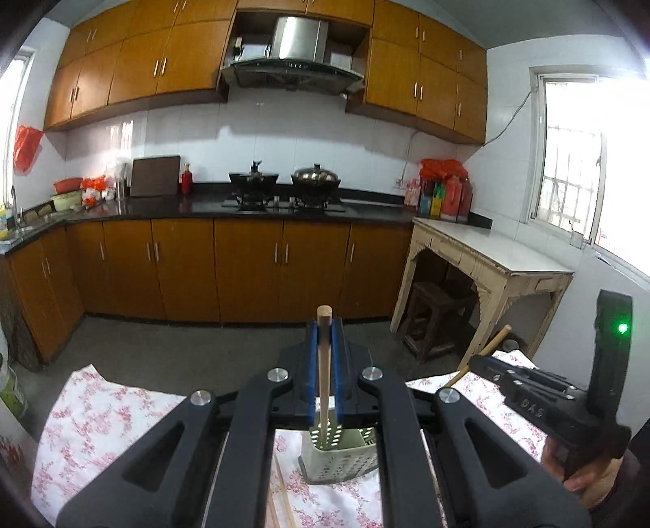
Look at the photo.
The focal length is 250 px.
dist the surface at (496, 169) to the surface at (361, 232) (meters) = 1.26
farther item, the surface at (248, 242) vs the surface at (391, 290) = surface at (391, 290)
the surface at (361, 232) compared to the surface at (403, 171), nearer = surface at (361, 232)
distance camera to the surface at (276, 293) (meters) = 1.47
the surface at (188, 270) camera distance (meters) = 1.28
the surface at (496, 169) depth (from camera) (meters) = 1.51
